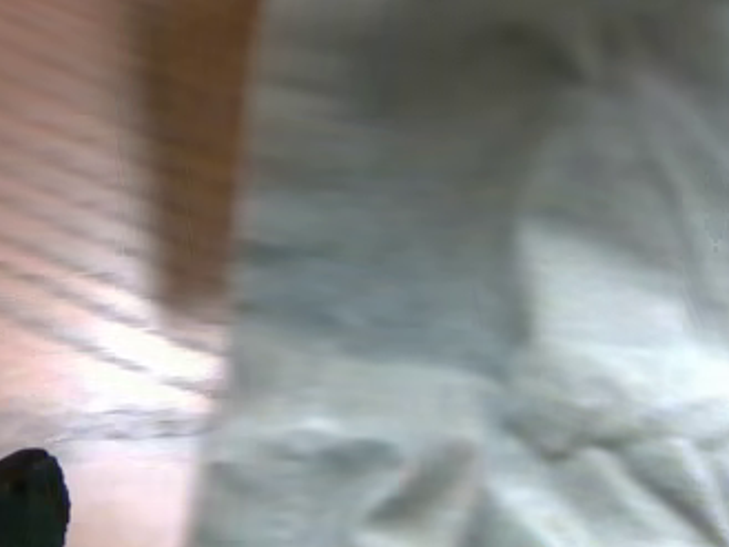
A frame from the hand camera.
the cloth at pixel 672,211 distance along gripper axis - 8 centimeters
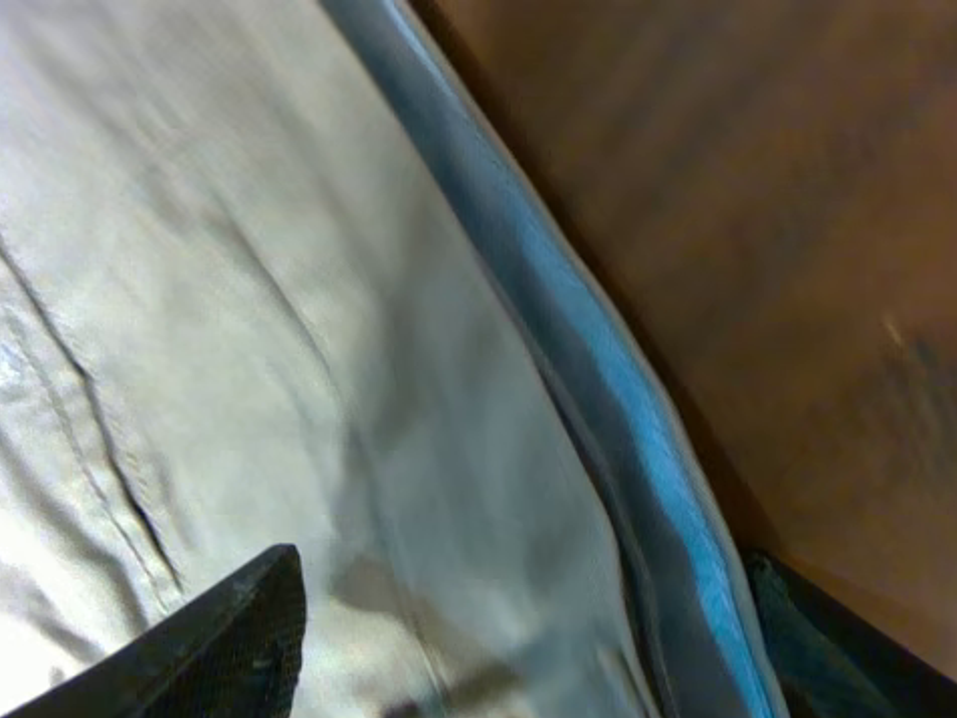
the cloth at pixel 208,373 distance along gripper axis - 5 centimeters
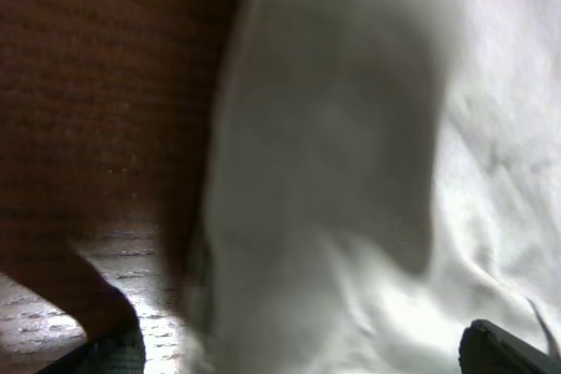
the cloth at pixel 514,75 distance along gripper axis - 7 centimeters
